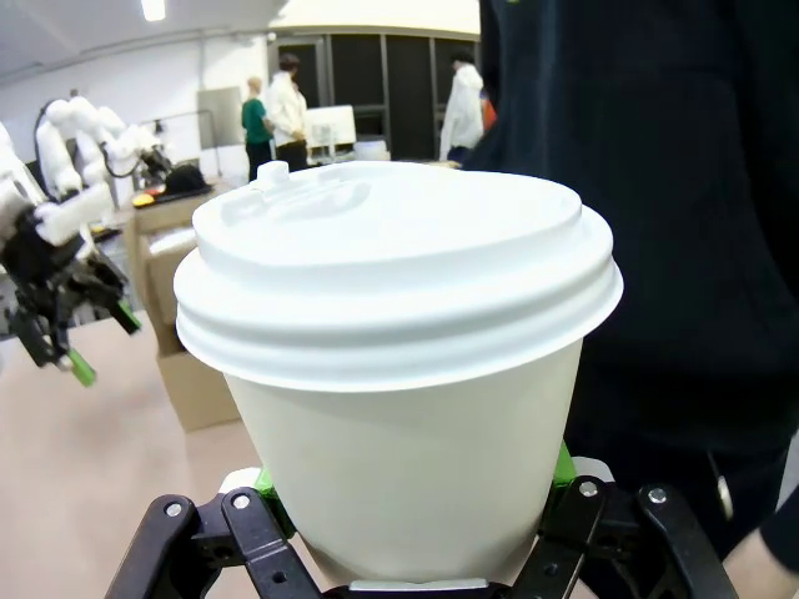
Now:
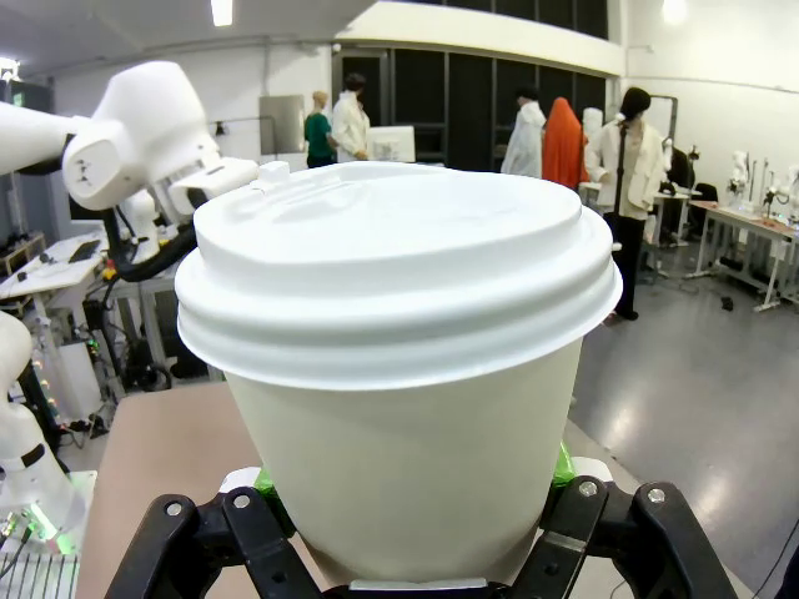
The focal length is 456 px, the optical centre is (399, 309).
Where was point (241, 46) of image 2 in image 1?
[176, 42]
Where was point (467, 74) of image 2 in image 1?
[405, 54]
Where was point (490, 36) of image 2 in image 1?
[426, 15]
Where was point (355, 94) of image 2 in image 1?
[289, 74]
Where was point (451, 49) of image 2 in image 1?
[387, 30]
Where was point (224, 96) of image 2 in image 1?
[161, 93]
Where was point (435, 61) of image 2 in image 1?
[371, 44]
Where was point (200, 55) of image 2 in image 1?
[135, 54]
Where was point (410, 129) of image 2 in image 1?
[348, 109]
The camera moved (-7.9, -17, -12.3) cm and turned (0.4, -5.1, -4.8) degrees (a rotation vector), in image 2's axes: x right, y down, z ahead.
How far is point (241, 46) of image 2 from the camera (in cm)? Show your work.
Same point in image 1: (176, 42)
Lens distortion: too large to triangulate
Estimated depth: about 495.0 cm
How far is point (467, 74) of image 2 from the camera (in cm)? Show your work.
Same point in image 1: (405, 54)
Lens distortion: too large to triangulate
Estimated depth: about 589.2 cm
